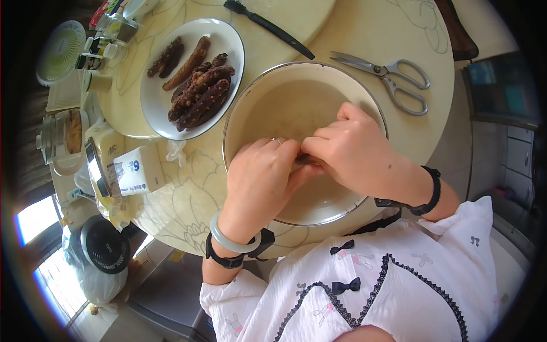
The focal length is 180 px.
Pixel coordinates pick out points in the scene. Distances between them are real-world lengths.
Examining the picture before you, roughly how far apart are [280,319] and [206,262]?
6.43 inches

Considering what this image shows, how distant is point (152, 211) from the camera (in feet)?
1.133

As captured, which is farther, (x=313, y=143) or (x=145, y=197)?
(x=145, y=197)

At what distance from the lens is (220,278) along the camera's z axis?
0.835ft

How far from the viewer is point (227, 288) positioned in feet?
0.747

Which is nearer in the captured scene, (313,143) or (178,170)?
(313,143)

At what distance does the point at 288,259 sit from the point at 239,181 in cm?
18.3

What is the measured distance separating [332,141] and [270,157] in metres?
0.067

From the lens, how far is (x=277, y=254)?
34.0cm

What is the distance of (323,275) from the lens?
0.205 m

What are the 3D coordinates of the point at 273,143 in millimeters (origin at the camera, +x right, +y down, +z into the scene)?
(-8, -29, 203)

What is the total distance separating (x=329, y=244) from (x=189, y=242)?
0.316m

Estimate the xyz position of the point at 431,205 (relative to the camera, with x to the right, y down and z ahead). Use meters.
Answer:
(0.211, 0.051, 0.170)

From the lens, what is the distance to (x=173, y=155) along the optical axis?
275mm

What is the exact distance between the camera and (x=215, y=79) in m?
0.181

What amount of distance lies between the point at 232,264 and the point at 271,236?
7.5 centimetres

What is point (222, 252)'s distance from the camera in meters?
0.213

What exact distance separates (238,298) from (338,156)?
0.908 ft

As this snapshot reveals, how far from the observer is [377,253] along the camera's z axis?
194 millimetres

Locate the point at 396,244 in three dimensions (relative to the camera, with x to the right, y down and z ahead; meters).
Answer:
(0.170, 0.110, 0.195)
